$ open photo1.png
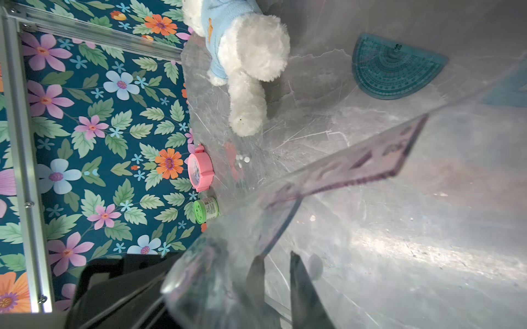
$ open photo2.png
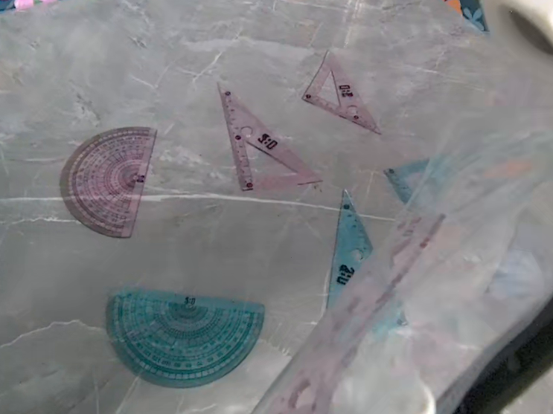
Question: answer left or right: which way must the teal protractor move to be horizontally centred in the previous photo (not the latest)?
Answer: Left.

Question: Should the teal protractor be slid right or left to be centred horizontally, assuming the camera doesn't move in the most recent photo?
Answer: Right.

